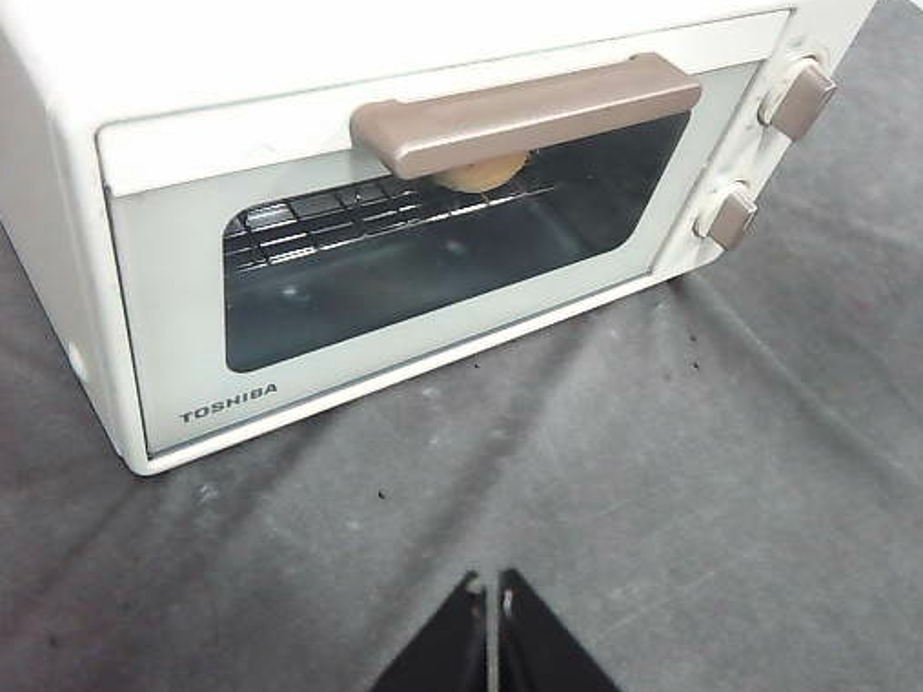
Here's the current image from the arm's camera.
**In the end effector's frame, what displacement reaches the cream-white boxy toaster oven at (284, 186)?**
left by 0.068 metres, up by 0.042 metres, forward by 0.163 metres

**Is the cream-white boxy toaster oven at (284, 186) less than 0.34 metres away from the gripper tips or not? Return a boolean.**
true

